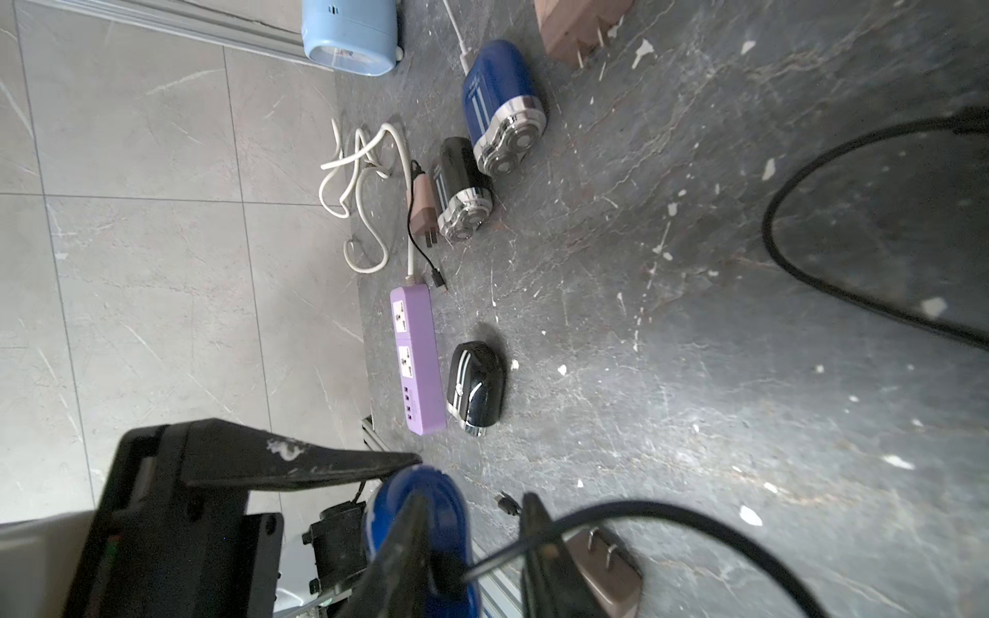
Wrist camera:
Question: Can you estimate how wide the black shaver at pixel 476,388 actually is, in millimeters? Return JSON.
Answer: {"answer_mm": 50}

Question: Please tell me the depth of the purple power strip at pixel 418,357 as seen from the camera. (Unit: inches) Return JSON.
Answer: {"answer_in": 15.3}

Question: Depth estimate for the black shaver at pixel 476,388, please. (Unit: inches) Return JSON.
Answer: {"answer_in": 11.1}

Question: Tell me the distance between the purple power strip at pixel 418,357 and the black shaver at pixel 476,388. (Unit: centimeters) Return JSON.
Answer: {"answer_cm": 12.6}

